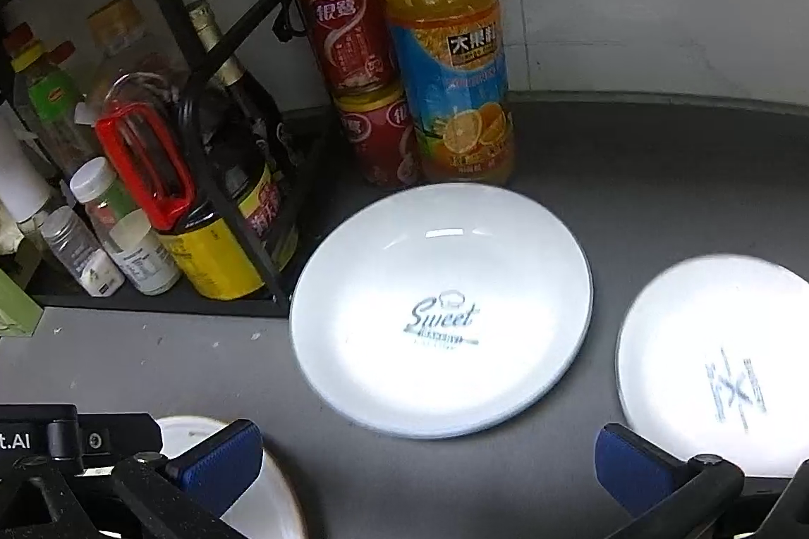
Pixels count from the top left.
In image terms, the vertical direction the large white plate at 441,309 must move to reach the small white plate at 265,513 is down.
Carrying the large white plate at 441,309 to the small white plate at 265,513 means a horizontal move to the left in the frame.
